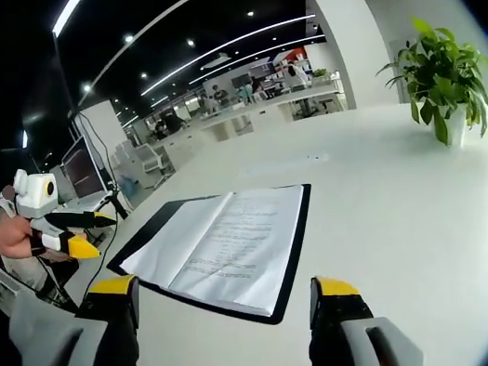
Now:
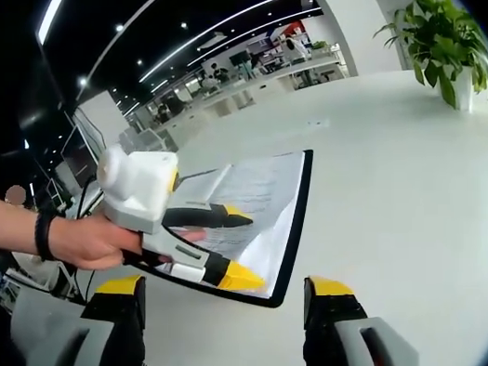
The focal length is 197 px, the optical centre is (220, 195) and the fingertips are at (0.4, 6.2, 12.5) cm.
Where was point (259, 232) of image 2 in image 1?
[260, 258]
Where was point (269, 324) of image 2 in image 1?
[269, 337]
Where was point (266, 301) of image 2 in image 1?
[267, 319]
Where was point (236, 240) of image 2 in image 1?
[238, 264]
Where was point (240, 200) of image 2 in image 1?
[242, 227]
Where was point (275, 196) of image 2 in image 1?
[275, 226]
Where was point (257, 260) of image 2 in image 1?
[258, 283]
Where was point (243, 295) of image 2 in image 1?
[244, 313]
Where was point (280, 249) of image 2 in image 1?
[280, 273]
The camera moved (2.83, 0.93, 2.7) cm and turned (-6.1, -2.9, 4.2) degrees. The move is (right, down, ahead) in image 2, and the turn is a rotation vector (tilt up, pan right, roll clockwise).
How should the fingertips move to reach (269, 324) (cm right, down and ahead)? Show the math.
Match in image 1: (269, 337)
Lens distortion: too large to triangulate
Depth by eye ≈ 16.3 cm
Right of the camera ≈ 4.9 cm
Down from the camera ≈ 13.0 cm
Offset = (right, down, depth) − fingertips = (4.9, 13.0, 16.3) − (0.4, 6.2, 12.5) = (4.5, 6.8, 3.8) cm
Would the fingertips close on that exact spot? no
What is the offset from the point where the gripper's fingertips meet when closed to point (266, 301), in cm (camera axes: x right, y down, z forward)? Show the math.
Match in image 1: (267, 319)
Lens distortion: too large to triangulate
Depth by eye ≈ 18.5 cm
Right of the camera ≈ 4.9 cm
Down from the camera ≈ 11.4 cm
Offset = (right, down, depth) − fingertips = (4.9, 11.4, 18.5) − (0.4, 6.2, 12.5) = (4.5, 5.2, 6.0) cm
Would the fingertips close on that exact spot? no
